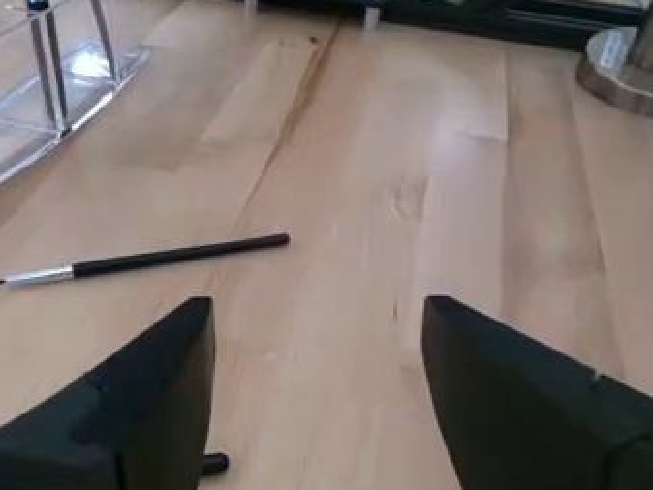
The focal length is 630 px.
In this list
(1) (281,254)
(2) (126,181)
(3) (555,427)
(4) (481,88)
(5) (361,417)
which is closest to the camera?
(3) (555,427)

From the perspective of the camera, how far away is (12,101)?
0.38m

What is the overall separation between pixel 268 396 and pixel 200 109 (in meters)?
0.22

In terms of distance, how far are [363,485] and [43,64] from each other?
0.899 ft

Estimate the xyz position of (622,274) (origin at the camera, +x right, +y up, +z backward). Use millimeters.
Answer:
(145, -14, -325)

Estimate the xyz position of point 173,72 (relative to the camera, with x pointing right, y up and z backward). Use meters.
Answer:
(-0.110, 0.123, -0.435)

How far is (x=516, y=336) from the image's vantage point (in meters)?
0.09

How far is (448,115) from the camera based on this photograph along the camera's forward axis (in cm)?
42.6

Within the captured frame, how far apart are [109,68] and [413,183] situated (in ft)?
0.70

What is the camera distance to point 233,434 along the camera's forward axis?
0.758 ft

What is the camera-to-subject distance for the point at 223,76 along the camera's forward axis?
44.0 cm

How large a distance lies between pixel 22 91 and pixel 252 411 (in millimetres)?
280

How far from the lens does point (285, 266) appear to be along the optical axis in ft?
0.99

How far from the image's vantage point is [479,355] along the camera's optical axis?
0.09 metres

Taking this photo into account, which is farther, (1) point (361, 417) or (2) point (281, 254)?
(2) point (281, 254)

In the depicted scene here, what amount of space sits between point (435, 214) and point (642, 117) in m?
0.21

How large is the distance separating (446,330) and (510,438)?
2.0 cm

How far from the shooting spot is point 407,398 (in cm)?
25.3

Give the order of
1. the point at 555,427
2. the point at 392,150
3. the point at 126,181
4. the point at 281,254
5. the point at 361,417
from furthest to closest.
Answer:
the point at 392,150, the point at 126,181, the point at 281,254, the point at 361,417, the point at 555,427

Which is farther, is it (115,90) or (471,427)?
(115,90)

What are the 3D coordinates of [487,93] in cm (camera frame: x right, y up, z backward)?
(11.3, 10.8, -45.6)

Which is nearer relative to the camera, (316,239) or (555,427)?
(555,427)

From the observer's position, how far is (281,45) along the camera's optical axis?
485mm
